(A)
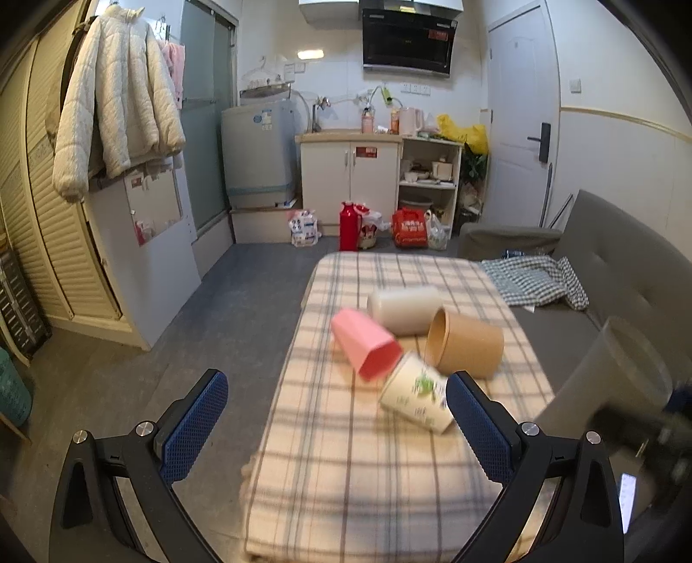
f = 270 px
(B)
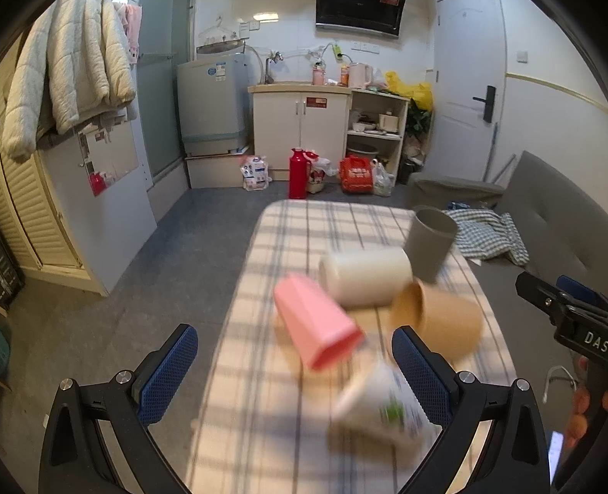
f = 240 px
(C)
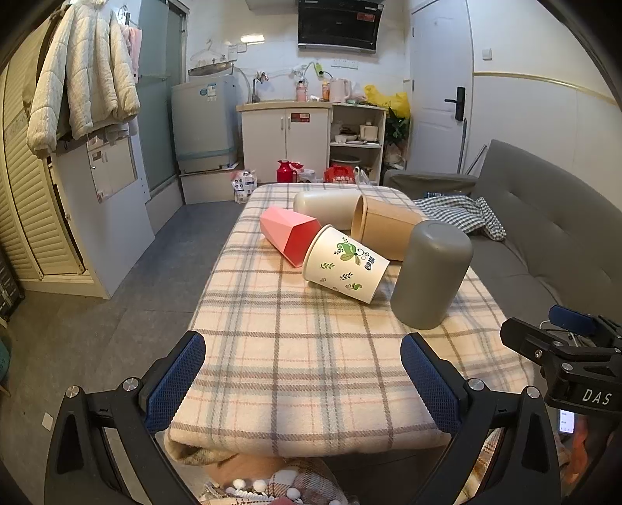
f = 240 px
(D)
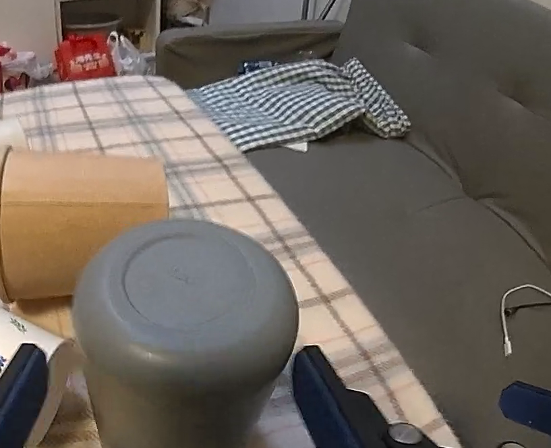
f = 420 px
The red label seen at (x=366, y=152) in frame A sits one hundred sixty-six centimetres from the camera.
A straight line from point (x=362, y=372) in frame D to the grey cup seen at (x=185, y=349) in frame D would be fifteen centimetres long.
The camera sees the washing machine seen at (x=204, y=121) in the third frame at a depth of one hundred forty-nine centimetres.
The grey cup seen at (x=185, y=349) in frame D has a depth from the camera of ten centimetres.
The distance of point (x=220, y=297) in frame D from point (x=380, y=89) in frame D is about one hundred two centimetres.
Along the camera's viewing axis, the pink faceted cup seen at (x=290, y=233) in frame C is twenty-nine centimetres out.
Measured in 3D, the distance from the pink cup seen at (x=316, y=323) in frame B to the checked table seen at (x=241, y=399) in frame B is eleven centimetres.
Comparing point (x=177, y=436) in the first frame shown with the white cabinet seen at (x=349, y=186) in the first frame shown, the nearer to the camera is point (x=177, y=436) in the first frame shown.
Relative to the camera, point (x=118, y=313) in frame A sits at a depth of one hundred two centimetres.
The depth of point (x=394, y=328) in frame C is twenty-four centimetres.
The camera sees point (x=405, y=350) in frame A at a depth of thirty-eight centimetres.
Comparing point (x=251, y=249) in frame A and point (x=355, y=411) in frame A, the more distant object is point (x=251, y=249) in frame A.
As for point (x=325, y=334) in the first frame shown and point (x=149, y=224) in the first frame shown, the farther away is point (x=149, y=224) in the first frame shown.
